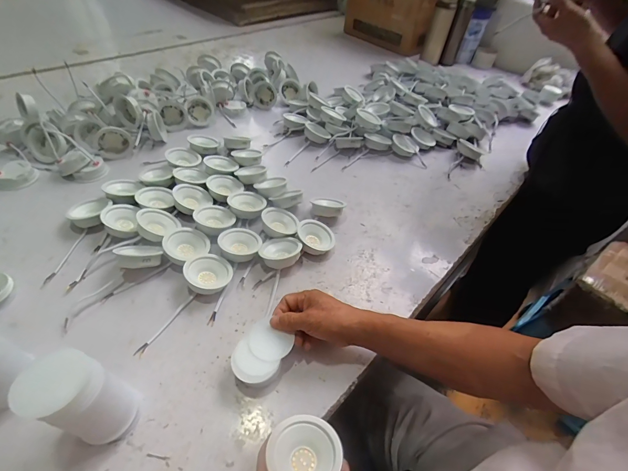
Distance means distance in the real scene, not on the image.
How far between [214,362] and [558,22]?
0.819 meters

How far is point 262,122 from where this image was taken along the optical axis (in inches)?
35.58

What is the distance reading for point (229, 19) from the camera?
147.5 cm

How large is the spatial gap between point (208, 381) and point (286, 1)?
1956 millimetres

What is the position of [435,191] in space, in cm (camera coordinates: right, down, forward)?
(27.4, -10.0, 71.5)

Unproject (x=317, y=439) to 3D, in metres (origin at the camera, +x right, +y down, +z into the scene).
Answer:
(0.004, 0.205, 0.321)

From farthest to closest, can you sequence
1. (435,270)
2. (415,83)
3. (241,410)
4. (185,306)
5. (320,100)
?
(415,83) → (320,100) → (435,270) → (185,306) → (241,410)

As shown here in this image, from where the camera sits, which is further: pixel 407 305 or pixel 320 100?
pixel 320 100

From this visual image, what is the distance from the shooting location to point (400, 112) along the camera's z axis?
85.5cm

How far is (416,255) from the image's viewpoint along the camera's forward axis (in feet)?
1.917

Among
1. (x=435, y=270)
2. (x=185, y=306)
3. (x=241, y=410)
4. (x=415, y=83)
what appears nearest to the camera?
(x=241, y=410)

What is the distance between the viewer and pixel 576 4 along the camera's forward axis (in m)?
0.569

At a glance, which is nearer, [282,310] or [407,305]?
[282,310]

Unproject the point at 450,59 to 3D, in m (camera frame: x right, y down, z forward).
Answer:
(0.596, -0.769, 1.386)

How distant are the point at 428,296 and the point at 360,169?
35.3cm

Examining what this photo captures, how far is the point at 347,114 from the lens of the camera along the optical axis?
0.858 metres

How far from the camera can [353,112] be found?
844 mm

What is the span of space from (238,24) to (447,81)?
3.326 ft

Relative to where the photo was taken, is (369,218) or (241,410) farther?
(369,218)

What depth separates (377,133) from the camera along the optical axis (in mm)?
825

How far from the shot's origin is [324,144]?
798 mm

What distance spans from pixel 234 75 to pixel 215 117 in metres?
0.238

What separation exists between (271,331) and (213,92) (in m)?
0.686
